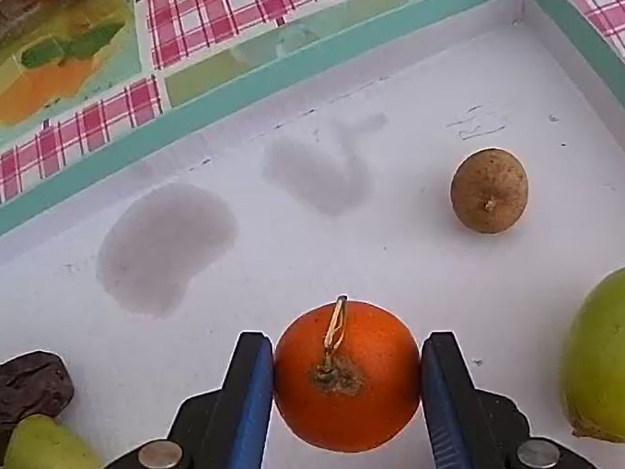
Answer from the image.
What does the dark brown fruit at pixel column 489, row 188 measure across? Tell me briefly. Somewhere near 2.4 centimetres.
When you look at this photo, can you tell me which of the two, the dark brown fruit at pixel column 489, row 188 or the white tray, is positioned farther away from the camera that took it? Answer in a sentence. I'd go with the white tray.
